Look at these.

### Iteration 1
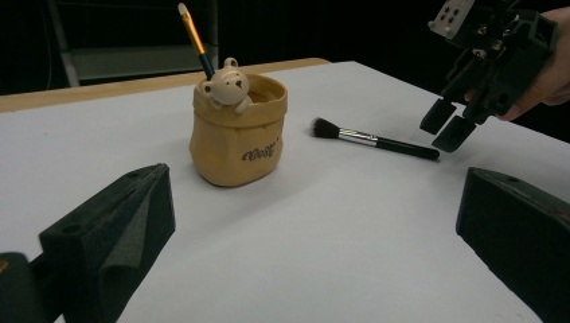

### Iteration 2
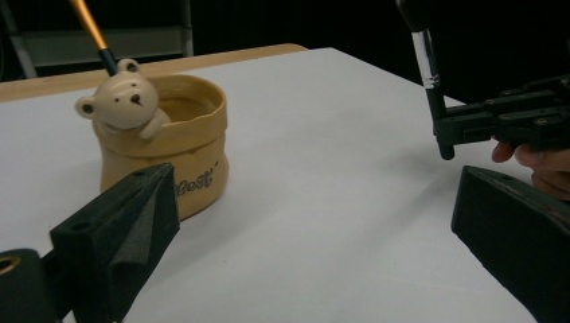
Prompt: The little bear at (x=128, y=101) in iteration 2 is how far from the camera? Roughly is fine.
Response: 132 millimetres

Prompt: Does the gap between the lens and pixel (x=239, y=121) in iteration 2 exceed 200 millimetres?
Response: yes

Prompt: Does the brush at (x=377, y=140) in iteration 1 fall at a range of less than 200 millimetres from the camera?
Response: no

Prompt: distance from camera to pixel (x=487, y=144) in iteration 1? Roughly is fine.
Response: 398 millimetres

